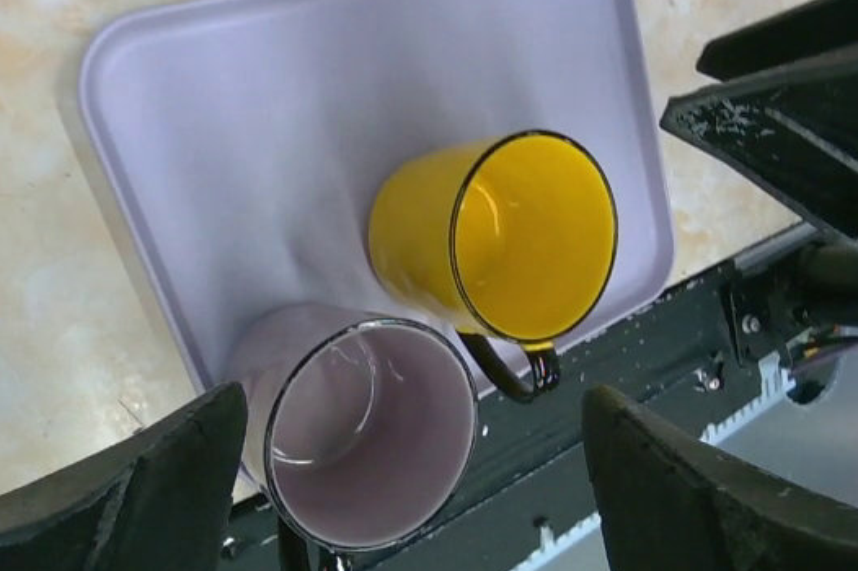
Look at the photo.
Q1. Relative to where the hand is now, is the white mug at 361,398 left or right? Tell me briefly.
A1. I'm going with left.

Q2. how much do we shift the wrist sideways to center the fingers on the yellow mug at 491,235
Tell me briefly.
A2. 1.6 inches right to line up with the yellow mug at 491,235.

